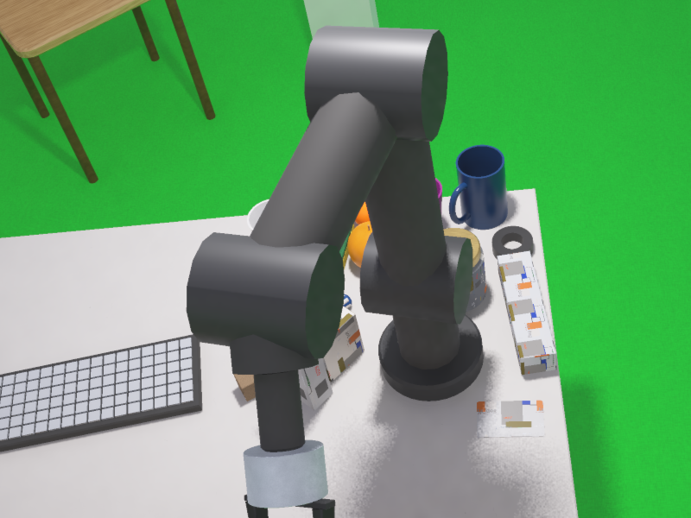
Of the spot at pixel 316,3 and the keyboard at 100,392, the one in front from the camera's view is the keyboard at 100,392.
In camera coordinates, the box at 526,313 has a depth of 1.3 m.
The z-distance from the camera to the spot at pixel 69,265 is 1.6 m.
